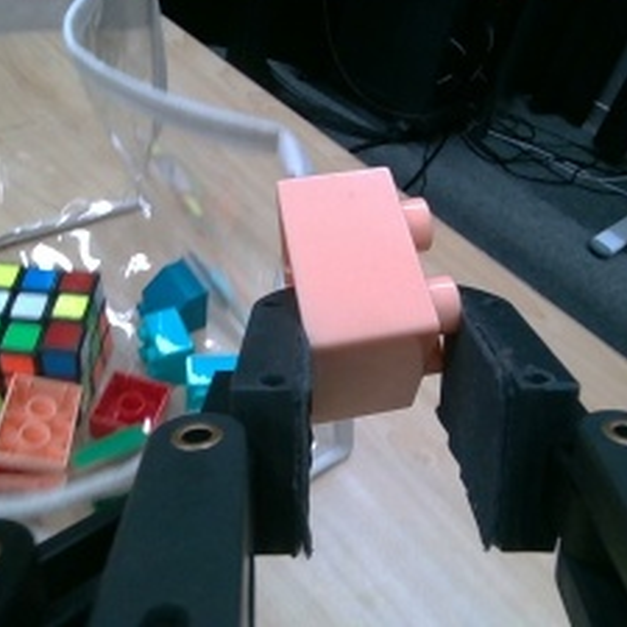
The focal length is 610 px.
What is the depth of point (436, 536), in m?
0.314
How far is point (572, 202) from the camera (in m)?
1.822
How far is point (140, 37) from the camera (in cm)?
33.1
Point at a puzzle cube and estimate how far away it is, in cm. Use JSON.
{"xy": [34, 327], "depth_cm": 28.6}
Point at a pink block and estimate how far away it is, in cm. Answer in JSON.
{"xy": [380, 313], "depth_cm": 9.2}
